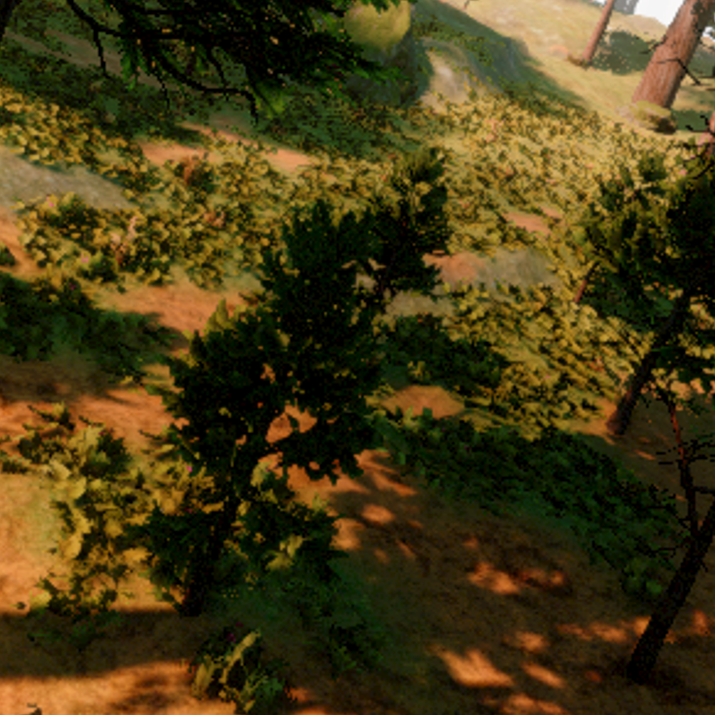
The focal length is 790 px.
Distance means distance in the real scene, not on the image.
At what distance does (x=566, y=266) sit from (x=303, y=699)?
14501mm

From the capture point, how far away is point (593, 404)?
1405 centimetres

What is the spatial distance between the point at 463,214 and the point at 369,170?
10.9 feet

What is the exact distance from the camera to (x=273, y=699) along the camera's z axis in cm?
646

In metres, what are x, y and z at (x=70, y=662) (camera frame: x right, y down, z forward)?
(-2.08, 2.12, 6.30)

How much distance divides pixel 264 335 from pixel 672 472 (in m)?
9.30

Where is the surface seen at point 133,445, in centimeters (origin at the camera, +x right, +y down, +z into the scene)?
(-245, 87, 905)

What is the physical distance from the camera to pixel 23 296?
11097mm

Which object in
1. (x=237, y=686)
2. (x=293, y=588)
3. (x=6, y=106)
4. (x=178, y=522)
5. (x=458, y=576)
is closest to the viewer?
(x=178, y=522)

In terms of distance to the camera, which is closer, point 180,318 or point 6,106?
point 180,318

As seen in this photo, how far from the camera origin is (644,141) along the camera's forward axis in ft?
109

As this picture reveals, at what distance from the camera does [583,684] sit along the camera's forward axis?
26.4 feet

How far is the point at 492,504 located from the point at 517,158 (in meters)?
18.7

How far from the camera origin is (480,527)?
985cm

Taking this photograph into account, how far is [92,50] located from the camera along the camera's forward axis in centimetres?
2410

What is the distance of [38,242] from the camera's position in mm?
12737

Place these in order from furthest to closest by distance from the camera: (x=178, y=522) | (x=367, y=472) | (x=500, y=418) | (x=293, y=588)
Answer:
(x=500, y=418) → (x=367, y=472) → (x=293, y=588) → (x=178, y=522)

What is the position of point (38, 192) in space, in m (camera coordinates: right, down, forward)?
(-5.67, -3.01, 13.77)

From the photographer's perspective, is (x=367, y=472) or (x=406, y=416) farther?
(x=406, y=416)

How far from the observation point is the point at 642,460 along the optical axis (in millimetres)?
12888

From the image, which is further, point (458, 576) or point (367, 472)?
point (367, 472)

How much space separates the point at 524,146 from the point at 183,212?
15.7 m

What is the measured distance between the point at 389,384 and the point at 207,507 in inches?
194
